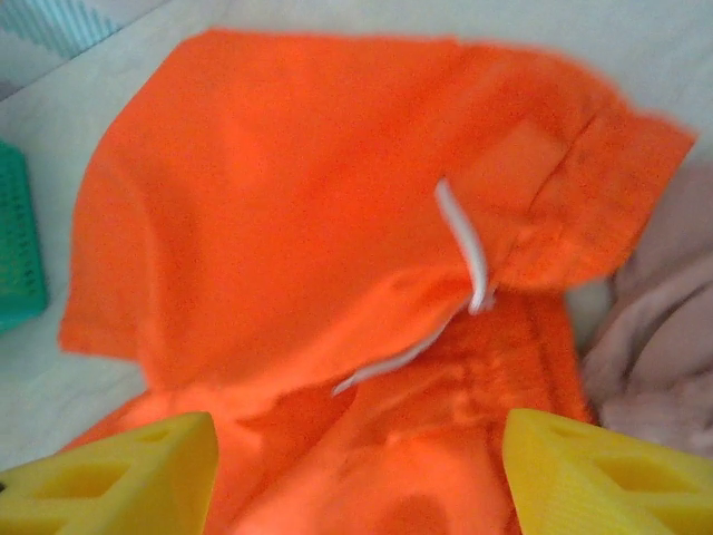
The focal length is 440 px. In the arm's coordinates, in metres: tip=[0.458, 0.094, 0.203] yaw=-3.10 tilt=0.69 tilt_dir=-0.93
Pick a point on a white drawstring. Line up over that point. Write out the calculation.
White drawstring: at (462, 240)
Going straight down, the gripper lands at: (482, 358)
Gap right in the picture ≈ 0.003 m
Gap up in the picture ≈ 0.056 m
Picture right, in the arm's axes = (cos(yaw), sin(yaw)) = (cos(-3.10), sin(-3.10)) = (-0.999, -0.042)
Picture up, in the arm's axes = (-sin(yaw), cos(yaw)) = (0.042, -0.999)
Move = gap right × picture right + gap up × picture up = 0.003 × (-0.999, -0.042) + 0.056 × (0.042, -0.999) = (-0.001, -0.056) m
New position = tip + move = (0.458, 0.094) + (-0.001, -0.056) = (0.457, 0.038) m
Length of the move = √((-0.001)² + (-0.056)²) = 0.056 m
Lined up before the move (within 0.02 m)? 0.056 ≥ 0.02, so no
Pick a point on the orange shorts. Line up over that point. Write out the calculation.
Orange shorts: at (334, 223)
Going straight down, the gripper lands at: (482, 358)
Gap right in the picture ≈ -0.096 m
Gap up in the picture ≈ 0.086 m
Picture right, in the arm's axes = (cos(yaw), sin(yaw)) = (cos(-3.10), sin(-3.10)) = (-0.999, -0.042)
Picture up, in the arm's axes = (-sin(yaw), cos(yaw)) = (0.042, -0.999)
Move = gap right × picture right + gap up × picture up = -0.096 × (-0.999, -0.042) + 0.086 × (0.042, -0.999) = (0.100, -0.082) m
New position = tip + move = (0.458, 0.094) + (0.100, -0.082) = (0.558, 0.012) m
Length of the move = √(0.100² + (-0.082)²) = 0.129 m
Lined up before the move (within 0.02 m)? 0.129 ≥ 0.02, so no
